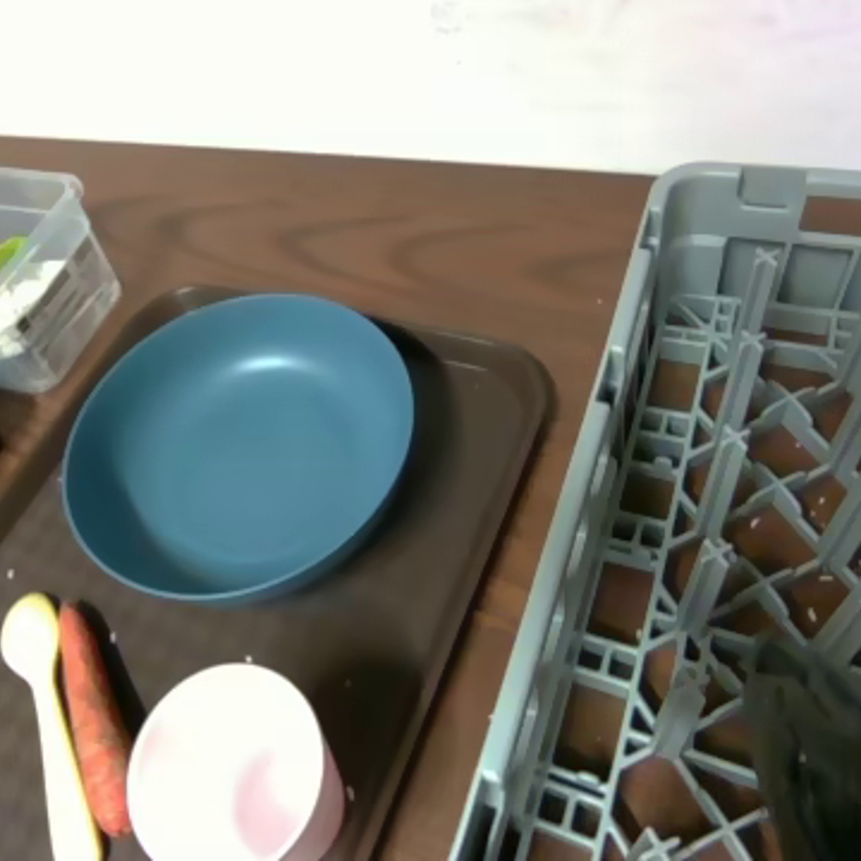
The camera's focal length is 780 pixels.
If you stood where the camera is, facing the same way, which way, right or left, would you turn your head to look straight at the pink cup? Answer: Left
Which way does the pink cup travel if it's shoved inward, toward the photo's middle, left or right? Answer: Right
